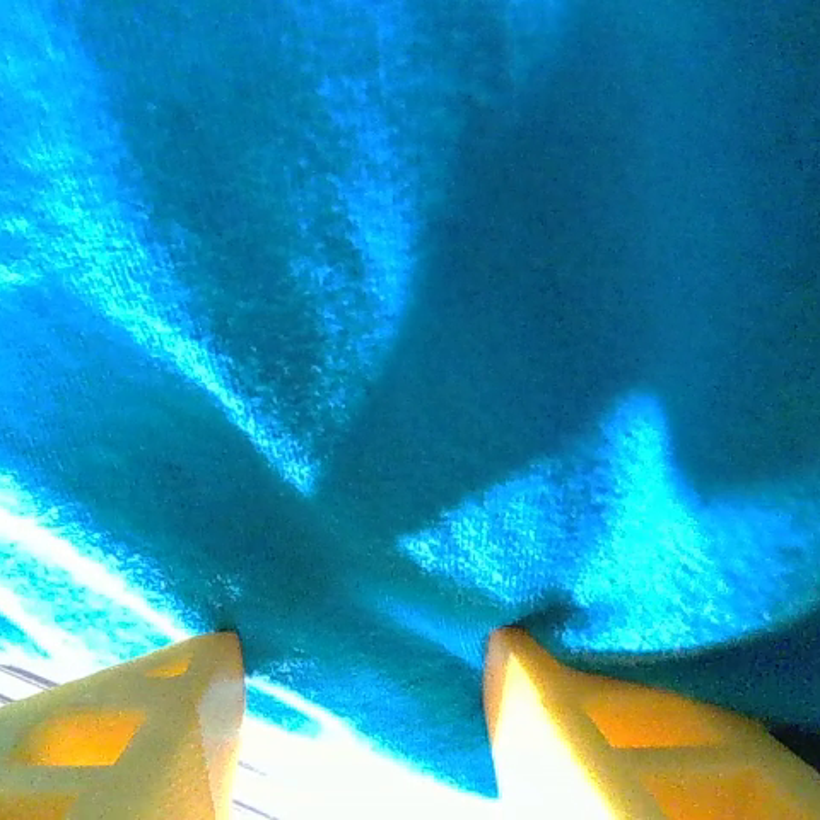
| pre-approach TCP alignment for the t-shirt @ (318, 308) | left 5 millimetres and up 52 millimetres |
